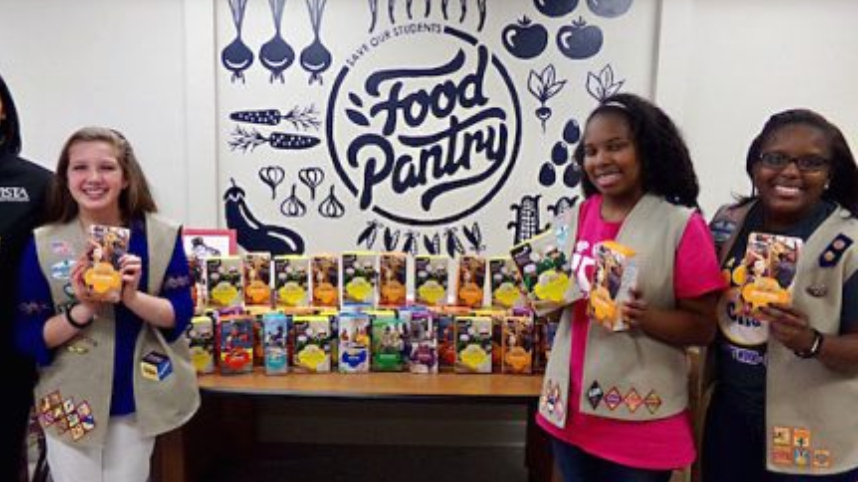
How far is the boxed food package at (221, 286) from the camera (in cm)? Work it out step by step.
Opposite edges: (223, 257), (223, 309)
Real size ≈ 20.1 cm
Size in the image = 309 - 257 = 52 px
Focal length ≈ 690 px
Distance from the camera = focal length · real size / size in the image = 690 · 20.1 / 52 = 266.7 cm
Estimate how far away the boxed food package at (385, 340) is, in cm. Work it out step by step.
Opposite edges: (387, 310), (387, 371)
Real size ≈ 22.9 cm
Size in the image = 371 - 310 = 61 px
Distance from the camera = focal length · real size / size in the image = 690 · 22.9 / 61 = 259.0 cm
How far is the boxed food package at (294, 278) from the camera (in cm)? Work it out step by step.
Opposite edges: (291, 255), (291, 308)
Real size ≈ 21.3 cm
Size in the image = 308 - 255 = 53 px
Distance from the camera = focal length · real size / size in the image = 690 · 21.3 / 53 = 277.3 cm
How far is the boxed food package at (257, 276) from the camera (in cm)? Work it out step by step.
Opposite edges: (258, 252), (258, 307)
Real size ≈ 22.1 cm
Size in the image = 307 - 252 = 55 px
Distance from the camera = focal length · real size / size in the image = 690 · 22.1 / 55 = 277.3 cm
